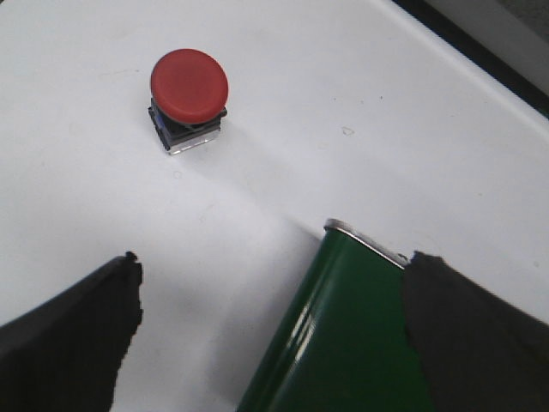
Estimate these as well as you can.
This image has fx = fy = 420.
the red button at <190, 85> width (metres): 0.037
